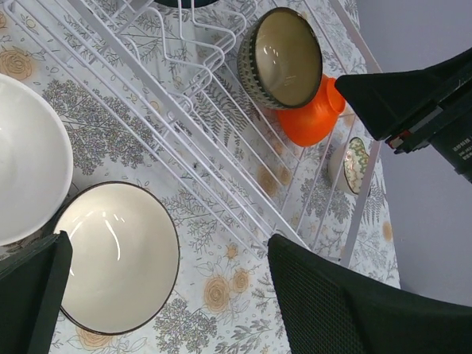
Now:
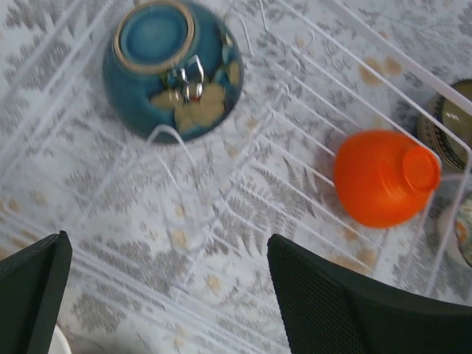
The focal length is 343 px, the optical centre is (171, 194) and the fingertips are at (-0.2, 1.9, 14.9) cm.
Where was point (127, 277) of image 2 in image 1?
[107, 129]
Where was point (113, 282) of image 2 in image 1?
[94, 128]
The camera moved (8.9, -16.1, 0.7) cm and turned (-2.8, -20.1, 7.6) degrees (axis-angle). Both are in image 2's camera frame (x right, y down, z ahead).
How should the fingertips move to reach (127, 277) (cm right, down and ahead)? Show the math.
In image 1: (107, 129)
Lens distortion: small
Corrected for the turn = (107, 129) rotated by (2.8, 20.1, -7.6) degrees = (219, 113)
Shift in y = 113 − 277 = -164 px
Pixels from centre = 113 − 194 = -81 px
Depth = (focal length × move down − pixels from centre × move ahead) ÷ shift = (343 × (-16.1) − (-81) × 0.7) ÷ (-164) = (-5522.3 − (-56.7)) ÷ (-164) = -5465.6 ÷ (-164) = 33.3 cm
Right of the camera = (x − centre x) × depth ÷ focal length = (127 − 171) × 33.3 ÷ 343 = -4.3 cm
Down from the camera = (y − centre y) × depth ÷ focal length = (277 − 194) × 33.3 ÷ 343 = 8.1 cm
Offset = (right, down, depth) − fingertips = (-4.3, 8.1, 33.3) − (-0.2, 1.9, 14.9) = (-4.1, 6.2, 18.4) cm
Between the fingers? no
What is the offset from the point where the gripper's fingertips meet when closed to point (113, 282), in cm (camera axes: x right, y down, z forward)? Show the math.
In image 1: (94, 128)
Lens distortion: small
Corrected for the turn = (94, 128) rotated by (2.8, 20.1, -7.6) degrees = (206, 115)
Shift in y = 115 − 282 = -167 px
Pixels from centre = 115 − 194 = -79 px
Depth = (focal length × move down − pixels from centre × move ahead) ÷ shift = (343 × (-16.1) − (-79) × 0.7) ÷ (-167) = (-5522.3 − (-55.3)) ÷ (-167) = -5467 ÷ (-167) = 32.7 cm
Right of the camera = (x − centre x) × depth ÷ focal length = (113 − 171) × 32.7 ÷ 343 = -5.5 cm
Down from the camera = (y − centre y) × depth ÷ focal length = (282 − 194) × 32.7 ÷ 343 = 8.4 cm
Offset = (right, down, depth) − fingertips = (-5.5, 8.4, 32.7) − (-0.2, 1.9, 14.9) = (-5.3, 6.5, 17.8) cm
Between the fingers? no
